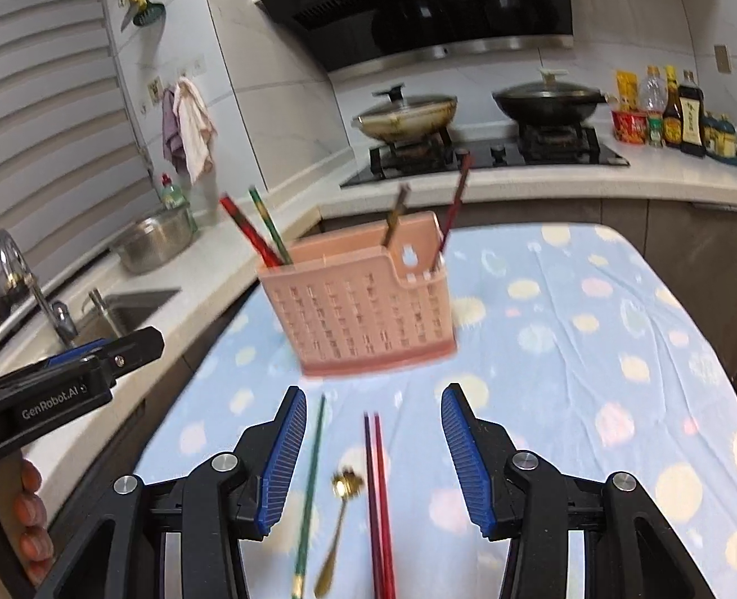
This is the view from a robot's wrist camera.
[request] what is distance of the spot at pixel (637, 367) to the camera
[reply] The spot at pixel (637, 367) sits about 11.1 in away.
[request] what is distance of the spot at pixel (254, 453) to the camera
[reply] The spot at pixel (254, 453) sits about 3.2 in away.
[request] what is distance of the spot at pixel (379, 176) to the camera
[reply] The spot at pixel (379, 176) sits about 36.0 in away.
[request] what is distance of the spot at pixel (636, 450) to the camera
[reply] The spot at pixel (636, 450) sits about 8.4 in away.
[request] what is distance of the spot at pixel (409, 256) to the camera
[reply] The spot at pixel (409, 256) sits about 14.9 in away.
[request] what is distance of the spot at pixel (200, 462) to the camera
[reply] The spot at pixel (200, 462) sits about 12.9 in away.
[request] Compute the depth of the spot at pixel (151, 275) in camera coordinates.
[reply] Close to 31.3 in.
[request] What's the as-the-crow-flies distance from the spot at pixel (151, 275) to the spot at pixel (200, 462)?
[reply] Close to 25.8 in.
